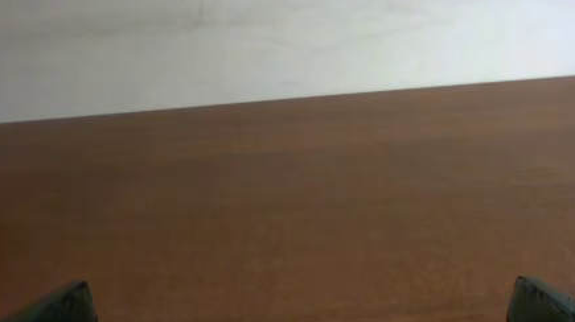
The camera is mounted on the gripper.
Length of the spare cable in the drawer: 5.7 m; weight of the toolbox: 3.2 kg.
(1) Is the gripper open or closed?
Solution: Open
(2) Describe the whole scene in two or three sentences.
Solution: A brown surface that looks like wood fills most of the view, with nothing resting on it. A pale, whitish area runs along the top, and dark gripper fingertips poke into the two lower corners.
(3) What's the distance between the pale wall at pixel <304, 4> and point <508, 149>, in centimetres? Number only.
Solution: 31.2
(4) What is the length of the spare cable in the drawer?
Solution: 5.7 m
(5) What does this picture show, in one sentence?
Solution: It shows a plain brown, wood-like surface with a pale band beyond it and two dark gripper tips at the bottom corners.
